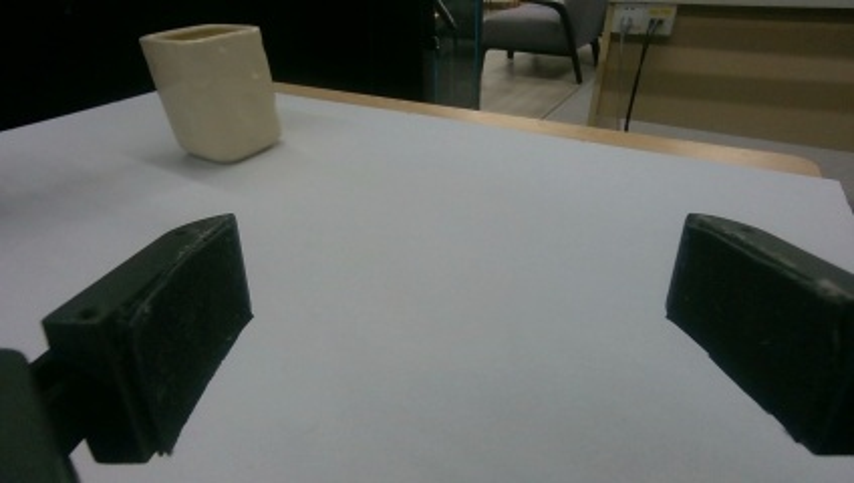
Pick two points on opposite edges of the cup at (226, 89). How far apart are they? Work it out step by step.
Actual size ≈ 9.8 cm
Endpoints: (164, 105), (271, 78)
Size in pixels = √((271 - 164)² + (105 - 78)²) = 110 px
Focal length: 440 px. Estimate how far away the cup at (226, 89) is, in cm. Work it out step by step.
Distance from the camera = focal length × actual size / size in pixels = 440 × 9.8 / 110 = 39.2 cm
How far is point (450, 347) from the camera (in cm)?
21.4
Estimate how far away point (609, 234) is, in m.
0.29
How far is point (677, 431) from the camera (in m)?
0.17
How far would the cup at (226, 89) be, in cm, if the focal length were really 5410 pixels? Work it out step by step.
Distance from the camera = focal length × actual size / size in pixels = 5410 × 9.8 / 110 = 482.0 cm
